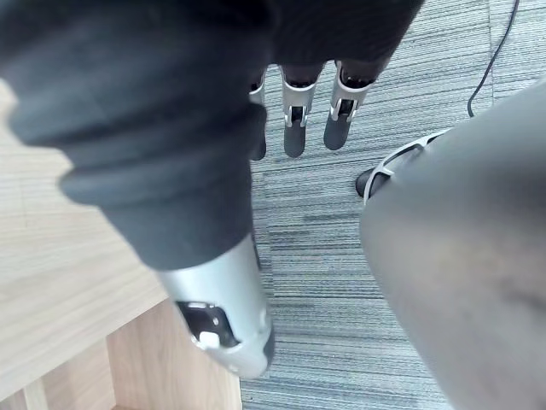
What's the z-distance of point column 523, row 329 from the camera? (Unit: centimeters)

7.9

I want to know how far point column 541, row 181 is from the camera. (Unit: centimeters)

8.5

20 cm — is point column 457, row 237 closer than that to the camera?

Yes.

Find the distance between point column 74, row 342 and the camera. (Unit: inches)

10.9

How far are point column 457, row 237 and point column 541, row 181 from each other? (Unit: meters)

0.032

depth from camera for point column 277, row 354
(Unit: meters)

0.696

